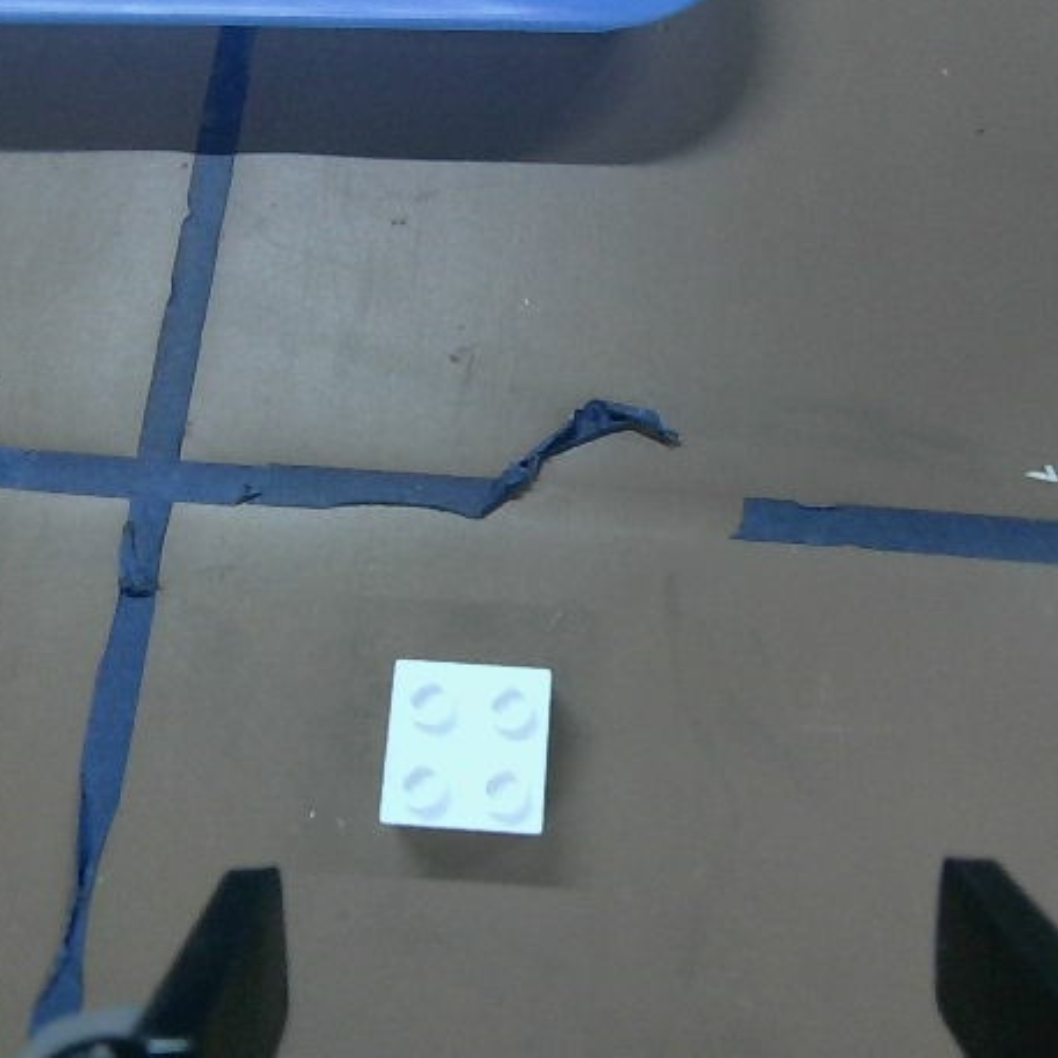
[INFO] width of the white block: 3cm.
[INFO] the white block distance from viewpoint: 21cm.
